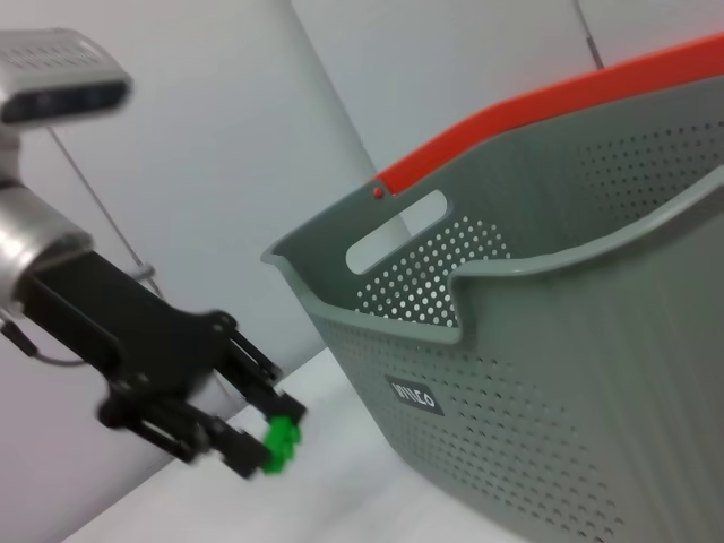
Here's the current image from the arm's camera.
depth at pixel (246, 115) ... 799 mm.
the bin seen at (543, 341) camera range ... 265 mm.
pixel (307, 358) depth ... 865 mm.
pixel (439, 464) z distance from camera ... 441 mm.
camera distance pixel (140, 183) minus pixel (479, 302) ... 492 mm.
pixel (129, 24)-pixel (387, 526) closer to camera ... Pixel (387, 526).
